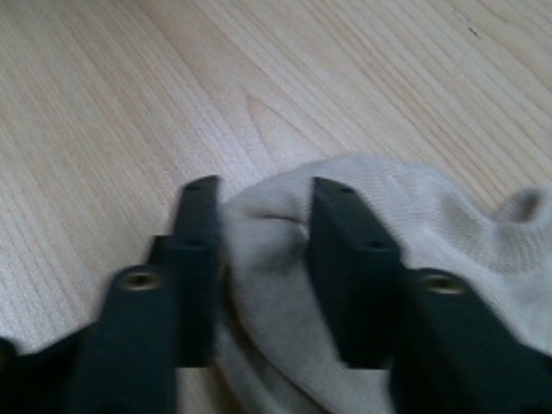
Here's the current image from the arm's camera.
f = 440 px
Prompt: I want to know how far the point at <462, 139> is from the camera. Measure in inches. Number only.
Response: 6.3

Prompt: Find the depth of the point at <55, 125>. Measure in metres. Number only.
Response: 0.125

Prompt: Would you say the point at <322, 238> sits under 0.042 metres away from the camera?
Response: No

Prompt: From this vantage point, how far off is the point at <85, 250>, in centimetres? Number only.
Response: 11.1

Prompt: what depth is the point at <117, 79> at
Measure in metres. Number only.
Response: 0.139

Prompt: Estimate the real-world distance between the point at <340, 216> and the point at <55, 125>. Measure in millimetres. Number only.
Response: 93

